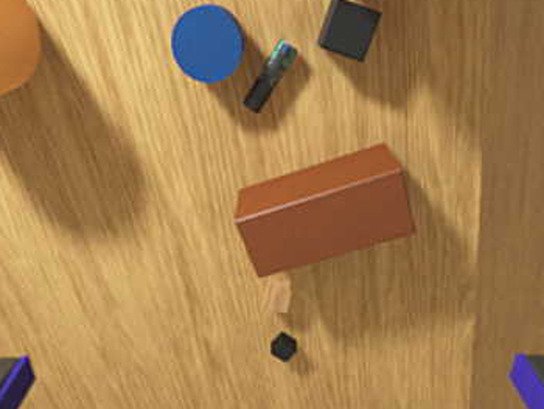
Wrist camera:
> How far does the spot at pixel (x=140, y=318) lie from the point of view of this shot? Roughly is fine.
Somewhere near 45 centimeters.
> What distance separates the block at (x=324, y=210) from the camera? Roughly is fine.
Approximately 34 centimeters.
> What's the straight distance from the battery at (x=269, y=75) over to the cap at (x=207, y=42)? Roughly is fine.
That's roughly 5 centimeters.
